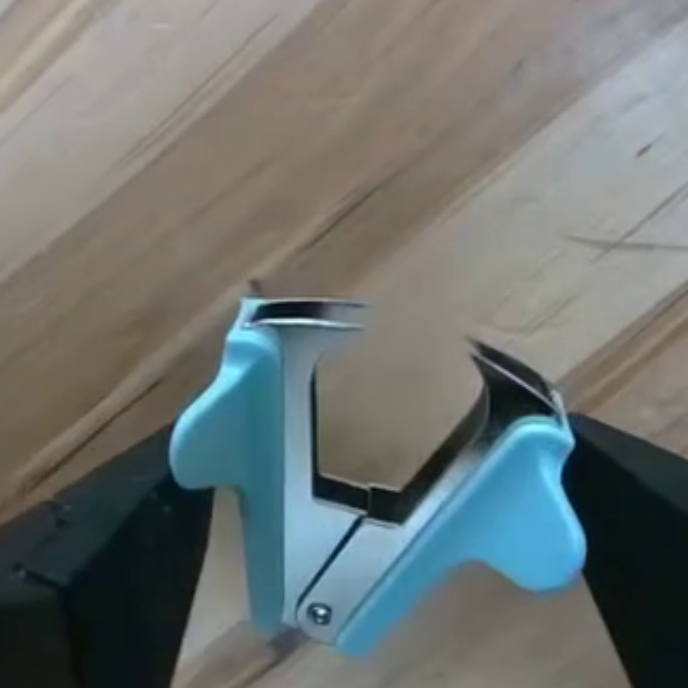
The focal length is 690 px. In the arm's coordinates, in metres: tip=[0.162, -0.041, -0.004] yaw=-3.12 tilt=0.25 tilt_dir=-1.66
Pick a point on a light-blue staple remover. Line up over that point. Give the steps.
Light-blue staple remover: at (353, 546)
Going straight down, the gripper lands at: (382, 448)
Error right in the picture: about -0.006 m
Error up in the picture: about -0.007 m
Picture right, in the arm's axes = (cos(yaw), sin(yaw)) = (cos(-3.12), sin(-3.12)) = (-1.000, -0.022)
Picture up, in the arm's axes = (-sin(yaw), cos(yaw)) = (0.022, -1.000)
Move = error right * picture right + error up * picture up = -0.006 * (-1.000, -0.022) + (-0.007) * (0.022, -1.000) = (0.006, 0.007) m
Target = tip + move = (0.162, -0.041) + (0.006, 0.007) = (0.168, -0.034) m
Distance to move = sqrt(0.006^2 + 0.007^2) = 0.009 m
Lined up before moving (within 0.02 m)? 0.009 < 0.02, so yes
